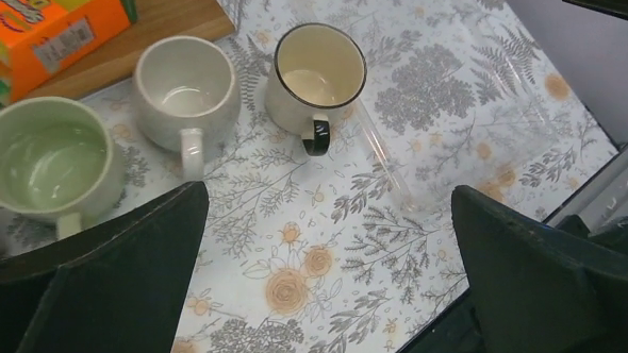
The off-center distance of the pale green mug at pixel [62, 166] from the gripper centerline is 242 millimetres left.
The along-axis distance from the fingertips to the pale green mug at pixel [62, 166] works out to 138 millimetres.
